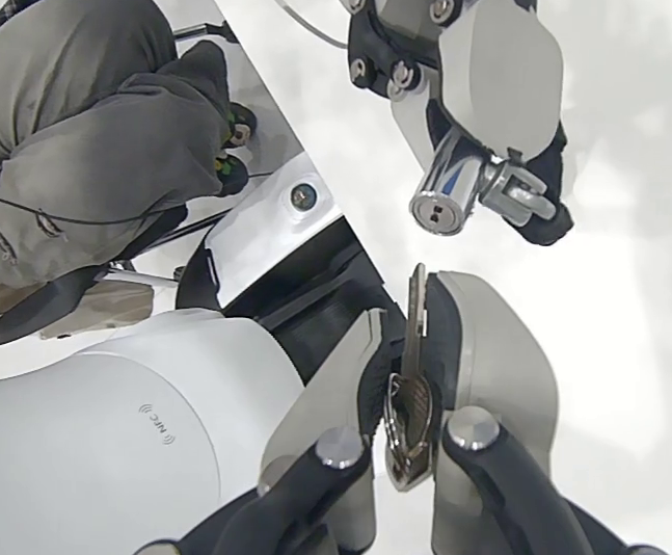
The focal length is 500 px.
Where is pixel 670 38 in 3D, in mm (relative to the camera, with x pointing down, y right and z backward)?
(-183, 248, -343)

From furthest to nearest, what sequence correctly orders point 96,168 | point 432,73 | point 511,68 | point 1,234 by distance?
point 1,234, point 96,168, point 432,73, point 511,68

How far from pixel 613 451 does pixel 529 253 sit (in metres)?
0.212

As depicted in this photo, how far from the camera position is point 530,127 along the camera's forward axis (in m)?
0.160

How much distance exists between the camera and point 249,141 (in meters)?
1.289

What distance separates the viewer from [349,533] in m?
0.085

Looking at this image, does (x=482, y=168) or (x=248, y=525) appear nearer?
(x=248, y=525)

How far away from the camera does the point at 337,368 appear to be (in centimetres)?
10.9

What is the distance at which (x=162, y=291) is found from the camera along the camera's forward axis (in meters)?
1.306

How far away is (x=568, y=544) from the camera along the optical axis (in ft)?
0.208

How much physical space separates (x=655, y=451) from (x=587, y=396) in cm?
8.3

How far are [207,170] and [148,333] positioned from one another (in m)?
0.387

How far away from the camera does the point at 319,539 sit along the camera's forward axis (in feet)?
0.254

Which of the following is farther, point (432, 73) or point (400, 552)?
point (400, 552)

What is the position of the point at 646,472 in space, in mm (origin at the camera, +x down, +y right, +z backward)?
(188, 292, -419)

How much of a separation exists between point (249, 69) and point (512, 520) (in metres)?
1.356

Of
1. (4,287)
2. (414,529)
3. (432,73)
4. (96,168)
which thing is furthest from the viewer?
(414,529)

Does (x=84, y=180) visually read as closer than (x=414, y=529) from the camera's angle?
Yes

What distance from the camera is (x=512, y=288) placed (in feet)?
1.483

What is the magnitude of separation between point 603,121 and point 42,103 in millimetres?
798

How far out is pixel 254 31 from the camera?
20.83 inches

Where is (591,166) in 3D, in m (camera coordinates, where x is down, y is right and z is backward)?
(-0.094, 0.209, -0.393)

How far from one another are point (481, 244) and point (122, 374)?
333 millimetres
